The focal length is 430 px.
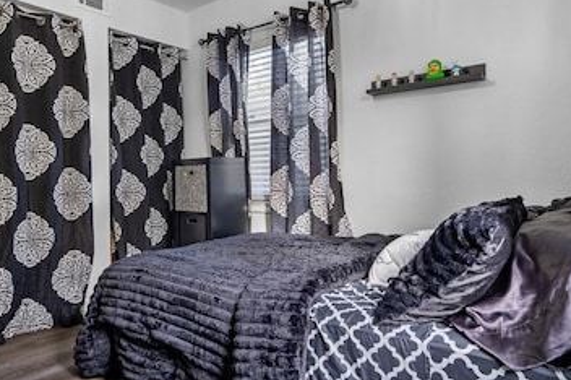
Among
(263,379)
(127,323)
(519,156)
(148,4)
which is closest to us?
(263,379)

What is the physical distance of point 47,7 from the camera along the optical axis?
2.97 m

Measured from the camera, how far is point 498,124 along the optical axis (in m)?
2.72

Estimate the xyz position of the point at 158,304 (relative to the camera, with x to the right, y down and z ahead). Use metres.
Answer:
(-0.57, 0.51, 1.84)

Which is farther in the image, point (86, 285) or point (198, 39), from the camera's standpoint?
point (198, 39)

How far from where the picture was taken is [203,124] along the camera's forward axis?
13.2 ft

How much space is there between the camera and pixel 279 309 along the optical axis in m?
1.55

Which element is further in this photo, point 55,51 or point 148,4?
point 148,4

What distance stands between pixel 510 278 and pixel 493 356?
234 mm

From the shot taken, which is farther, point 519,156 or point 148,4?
point 148,4

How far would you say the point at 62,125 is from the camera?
3004mm

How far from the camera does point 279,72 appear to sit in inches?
136

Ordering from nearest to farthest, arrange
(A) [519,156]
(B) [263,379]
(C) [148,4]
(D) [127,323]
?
1. (B) [263,379]
2. (D) [127,323]
3. (A) [519,156]
4. (C) [148,4]

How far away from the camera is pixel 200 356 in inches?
65.6

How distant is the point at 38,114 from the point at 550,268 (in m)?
3.03

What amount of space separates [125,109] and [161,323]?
7.53 feet

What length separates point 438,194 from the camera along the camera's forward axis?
9.50ft

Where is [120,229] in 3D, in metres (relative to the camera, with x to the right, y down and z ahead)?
(-1.40, 0.34, 3.45)

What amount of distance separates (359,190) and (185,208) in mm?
1478

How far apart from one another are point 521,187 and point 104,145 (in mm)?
2894

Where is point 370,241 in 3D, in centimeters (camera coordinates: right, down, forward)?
(48, 30, 265)

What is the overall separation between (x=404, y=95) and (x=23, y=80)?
2619 mm

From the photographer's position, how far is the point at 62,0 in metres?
3.06
